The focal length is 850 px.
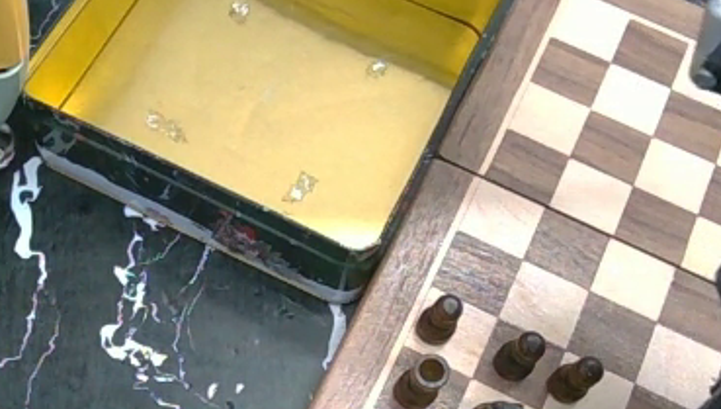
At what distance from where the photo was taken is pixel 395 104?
429mm

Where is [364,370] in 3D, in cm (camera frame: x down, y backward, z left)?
(6.8, -34.2, -0.1)

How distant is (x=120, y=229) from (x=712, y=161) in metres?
0.273

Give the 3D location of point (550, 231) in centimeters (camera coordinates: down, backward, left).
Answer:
(1.3, -38.4, -8.1)

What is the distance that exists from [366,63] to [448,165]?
0.080m

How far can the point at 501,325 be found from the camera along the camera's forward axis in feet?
1.180

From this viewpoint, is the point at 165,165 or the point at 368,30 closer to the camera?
the point at 165,165

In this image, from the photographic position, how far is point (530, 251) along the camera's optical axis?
37.8 centimetres

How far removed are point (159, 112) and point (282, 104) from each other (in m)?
0.060

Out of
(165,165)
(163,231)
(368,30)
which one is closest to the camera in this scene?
(165,165)

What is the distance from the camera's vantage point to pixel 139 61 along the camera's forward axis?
16.50 inches

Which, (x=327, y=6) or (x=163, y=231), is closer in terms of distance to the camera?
(x=163, y=231)

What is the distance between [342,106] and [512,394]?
0.534 ft

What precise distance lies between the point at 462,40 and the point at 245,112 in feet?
0.390

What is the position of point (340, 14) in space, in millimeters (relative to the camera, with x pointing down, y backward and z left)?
(-96, -450, 11)

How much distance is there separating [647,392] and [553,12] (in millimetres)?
191

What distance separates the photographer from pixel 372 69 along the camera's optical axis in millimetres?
437

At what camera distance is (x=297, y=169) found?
15.92 inches

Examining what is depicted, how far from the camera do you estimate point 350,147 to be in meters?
0.414

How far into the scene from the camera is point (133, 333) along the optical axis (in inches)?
14.14

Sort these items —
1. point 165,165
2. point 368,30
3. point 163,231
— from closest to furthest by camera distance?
point 165,165, point 163,231, point 368,30

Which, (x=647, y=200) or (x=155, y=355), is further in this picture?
(x=647, y=200)

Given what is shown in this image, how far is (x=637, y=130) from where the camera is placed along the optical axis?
0.416m
